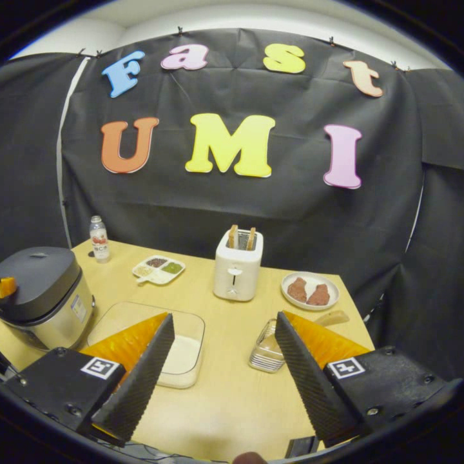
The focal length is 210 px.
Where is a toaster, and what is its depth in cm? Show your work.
Pixel: (236, 260)
Endpoints: (215, 261), (259, 266)
Span in the image = sqrt((259 - 215)^2 + (266 - 261)^2) = 44 px
True span: about 11.9 cm
Depth = focal length * true span / span in the image = 210 * 11.9 / 44 = 56.8 cm
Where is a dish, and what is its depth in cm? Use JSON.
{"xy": [313, 281], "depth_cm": 68.3}
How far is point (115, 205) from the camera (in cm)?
91.3
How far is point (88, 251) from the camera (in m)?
0.800
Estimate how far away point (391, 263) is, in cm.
77.9
